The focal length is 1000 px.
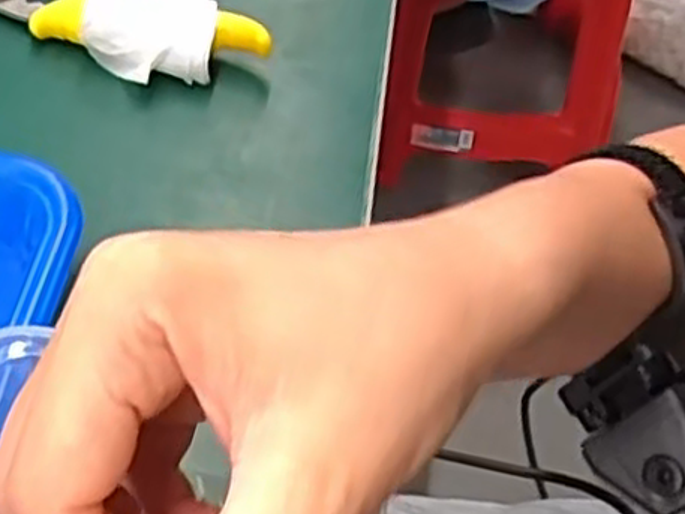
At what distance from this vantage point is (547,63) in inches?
56.65

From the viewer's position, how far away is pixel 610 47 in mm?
1172

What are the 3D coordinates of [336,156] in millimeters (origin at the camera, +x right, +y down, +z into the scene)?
(-2, -39, 384)

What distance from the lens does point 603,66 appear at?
119.6 cm

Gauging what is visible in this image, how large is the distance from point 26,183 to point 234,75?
110mm

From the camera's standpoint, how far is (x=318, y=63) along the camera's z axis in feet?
1.36

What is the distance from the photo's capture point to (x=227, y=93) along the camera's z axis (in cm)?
40.3

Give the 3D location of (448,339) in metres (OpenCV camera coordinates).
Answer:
(0.021, 0.016, 0.198)

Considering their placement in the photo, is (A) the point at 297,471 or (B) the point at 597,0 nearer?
(A) the point at 297,471

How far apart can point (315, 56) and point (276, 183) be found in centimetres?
7.3

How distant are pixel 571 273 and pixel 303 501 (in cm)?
9.0

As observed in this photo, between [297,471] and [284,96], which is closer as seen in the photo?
[297,471]

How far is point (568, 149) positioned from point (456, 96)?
26.6 cm

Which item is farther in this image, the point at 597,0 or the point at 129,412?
the point at 597,0

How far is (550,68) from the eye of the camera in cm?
145.0

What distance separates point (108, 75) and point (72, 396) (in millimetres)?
243

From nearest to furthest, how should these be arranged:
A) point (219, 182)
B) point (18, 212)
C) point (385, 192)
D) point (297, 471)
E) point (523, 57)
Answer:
point (297, 471)
point (18, 212)
point (219, 182)
point (385, 192)
point (523, 57)

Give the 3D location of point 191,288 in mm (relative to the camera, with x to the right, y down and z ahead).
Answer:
(-28, 6, 186)

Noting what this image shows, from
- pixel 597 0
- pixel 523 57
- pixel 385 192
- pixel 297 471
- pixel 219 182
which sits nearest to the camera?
pixel 297 471

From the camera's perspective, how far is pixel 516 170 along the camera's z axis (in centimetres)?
121.9

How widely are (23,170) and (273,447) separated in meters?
0.19

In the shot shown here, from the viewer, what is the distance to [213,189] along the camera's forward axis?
367 millimetres

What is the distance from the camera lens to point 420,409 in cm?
19.1
